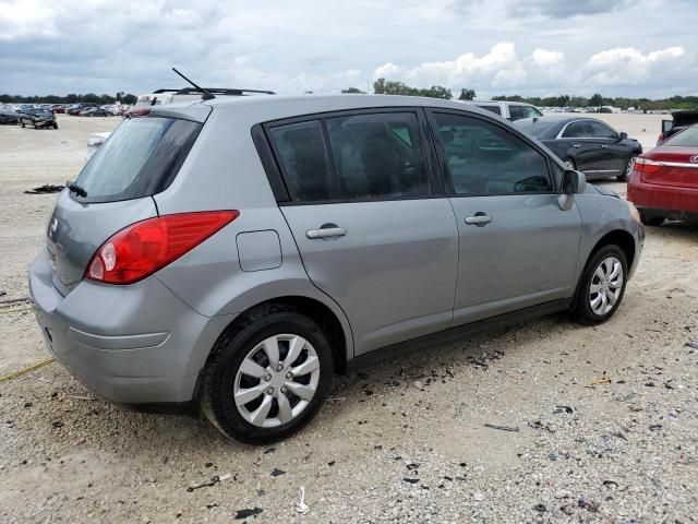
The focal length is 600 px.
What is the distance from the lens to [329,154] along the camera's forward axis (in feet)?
10.2

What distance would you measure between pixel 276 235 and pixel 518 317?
2.02m

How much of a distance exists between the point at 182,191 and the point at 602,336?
3.31 m

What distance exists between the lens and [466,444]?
306 centimetres

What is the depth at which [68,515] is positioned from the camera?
254cm

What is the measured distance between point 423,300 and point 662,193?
5498 millimetres

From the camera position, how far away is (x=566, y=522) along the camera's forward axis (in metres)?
2.50

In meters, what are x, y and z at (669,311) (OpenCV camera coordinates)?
(2.69, 0.42, 5.04)

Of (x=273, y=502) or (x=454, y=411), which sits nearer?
(x=273, y=502)

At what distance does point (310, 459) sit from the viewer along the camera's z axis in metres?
2.95

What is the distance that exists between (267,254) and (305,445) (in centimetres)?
102

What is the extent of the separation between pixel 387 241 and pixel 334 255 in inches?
13.9

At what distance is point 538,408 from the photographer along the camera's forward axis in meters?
3.42

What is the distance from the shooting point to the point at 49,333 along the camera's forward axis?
2.90 m

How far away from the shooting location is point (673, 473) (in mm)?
2820

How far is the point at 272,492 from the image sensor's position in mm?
2688

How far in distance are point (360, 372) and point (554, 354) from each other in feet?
4.53

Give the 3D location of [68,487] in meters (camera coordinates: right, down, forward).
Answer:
(-1.27, 1.02, 2.71)

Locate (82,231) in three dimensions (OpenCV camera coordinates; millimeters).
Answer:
(-1240, -139, 2785)

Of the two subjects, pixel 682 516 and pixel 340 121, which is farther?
pixel 340 121

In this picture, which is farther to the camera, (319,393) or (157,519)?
(319,393)
